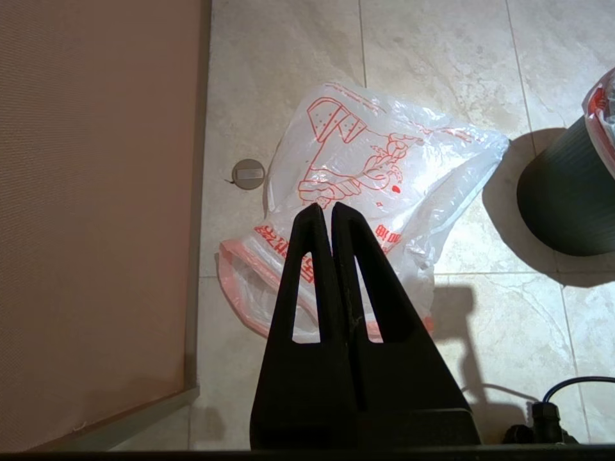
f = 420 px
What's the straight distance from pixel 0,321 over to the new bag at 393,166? 594 millimeters.
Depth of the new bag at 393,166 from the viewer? 713 millimeters.
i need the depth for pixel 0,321 251 millimeters.
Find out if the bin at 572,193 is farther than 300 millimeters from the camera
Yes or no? Yes.
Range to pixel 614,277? 723 millimeters.
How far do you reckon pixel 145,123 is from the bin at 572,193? 589 millimeters.
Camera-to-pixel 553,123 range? 813 millimeters.
